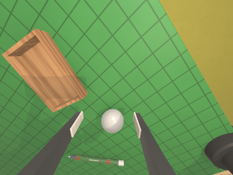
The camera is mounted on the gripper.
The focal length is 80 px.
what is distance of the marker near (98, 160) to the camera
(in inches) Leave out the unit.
8.4
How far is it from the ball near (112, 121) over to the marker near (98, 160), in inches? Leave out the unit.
6.3
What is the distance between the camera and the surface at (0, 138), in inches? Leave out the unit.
8.4
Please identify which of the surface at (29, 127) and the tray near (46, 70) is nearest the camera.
tray near (46, 70)
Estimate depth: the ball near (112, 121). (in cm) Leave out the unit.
13.2
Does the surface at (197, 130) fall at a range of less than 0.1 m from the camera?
no
